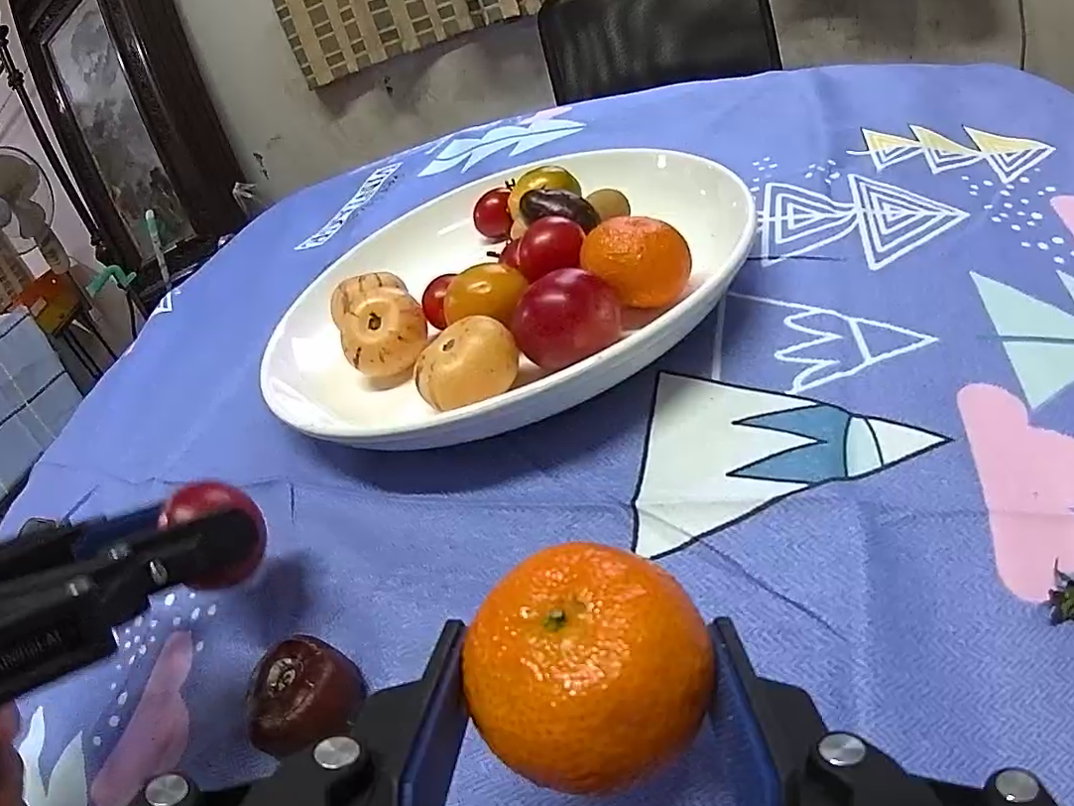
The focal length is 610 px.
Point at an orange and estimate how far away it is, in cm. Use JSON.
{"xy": [586, 658], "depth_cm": 9.2}
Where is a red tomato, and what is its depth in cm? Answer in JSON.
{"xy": [569, 314], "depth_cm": 21.5}
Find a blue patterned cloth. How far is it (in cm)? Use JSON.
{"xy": [994, 353], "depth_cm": 19.4}
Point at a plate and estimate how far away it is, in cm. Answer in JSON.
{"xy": [310, 385], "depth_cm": 27.8}
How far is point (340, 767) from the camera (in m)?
0.069
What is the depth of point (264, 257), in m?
0.513
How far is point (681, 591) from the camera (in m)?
0.107
